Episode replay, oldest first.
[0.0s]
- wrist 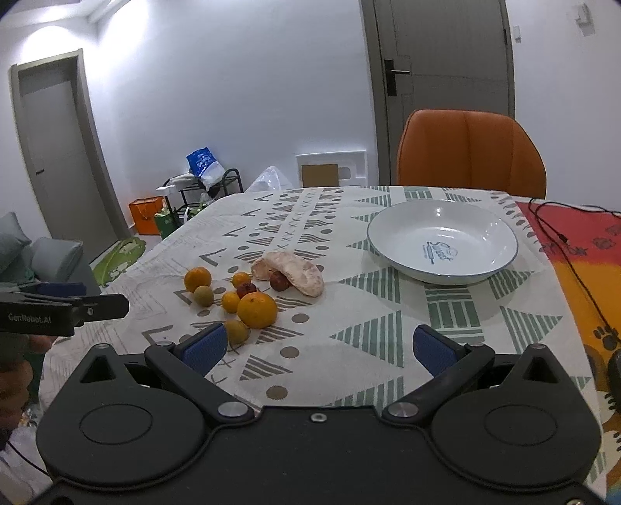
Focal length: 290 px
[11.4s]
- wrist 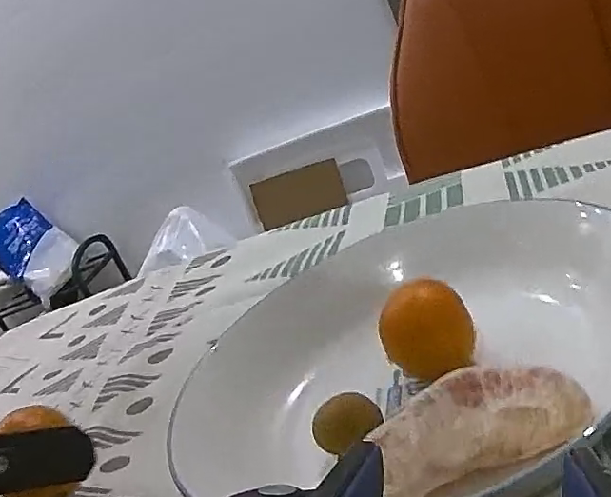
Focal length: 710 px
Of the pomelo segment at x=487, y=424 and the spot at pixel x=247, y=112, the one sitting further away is the spot at pixel x=247, y=112.
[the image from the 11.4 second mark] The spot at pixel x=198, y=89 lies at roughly 1.81 meters from the camera.
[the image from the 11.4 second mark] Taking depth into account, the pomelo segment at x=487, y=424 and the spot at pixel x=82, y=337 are 0.40 meters apart.
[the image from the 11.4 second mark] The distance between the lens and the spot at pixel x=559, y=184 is 0.41 meters.
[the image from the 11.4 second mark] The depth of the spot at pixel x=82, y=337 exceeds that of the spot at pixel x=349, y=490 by 0.45 meters.
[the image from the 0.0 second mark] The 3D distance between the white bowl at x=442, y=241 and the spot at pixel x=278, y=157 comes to 1.68 meters.
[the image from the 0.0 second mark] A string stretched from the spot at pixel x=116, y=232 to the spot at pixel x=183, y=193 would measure 1.06 meters.
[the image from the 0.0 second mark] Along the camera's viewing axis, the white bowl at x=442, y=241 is 0.39 meters out.
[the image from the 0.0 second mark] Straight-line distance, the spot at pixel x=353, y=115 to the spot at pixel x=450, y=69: 0.67 meters.
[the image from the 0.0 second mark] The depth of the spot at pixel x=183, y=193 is 2.04 meters.
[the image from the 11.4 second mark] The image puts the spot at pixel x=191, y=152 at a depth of 1.89 meters.
